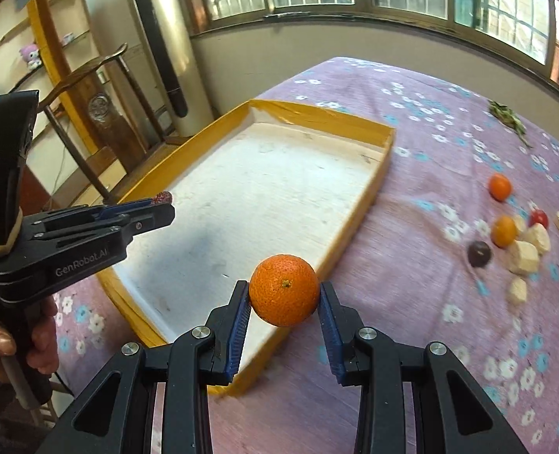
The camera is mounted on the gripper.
I want to know how far pixel (86, 309) is from the camera. Roughly is fine. Approximately 8 inches.
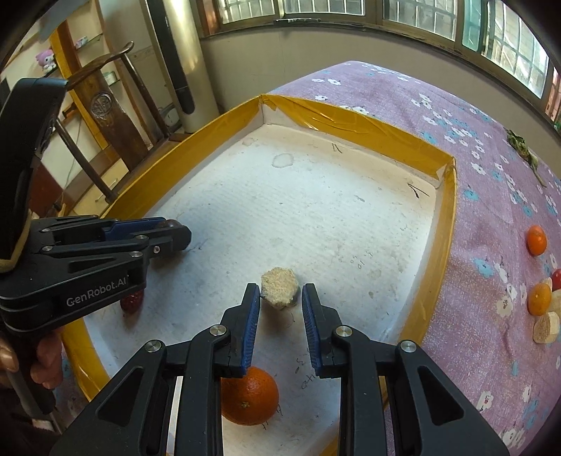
I want to know how far pixel (134, 131) is from the camera. Roughly is fine. Approximately 25 inches.
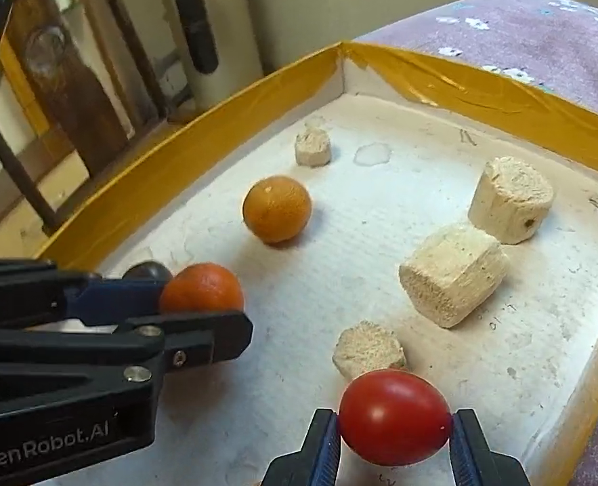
I want to know how far pixel (169, 447) is from the camera. Roughly is fine. Approximately 6 inches.
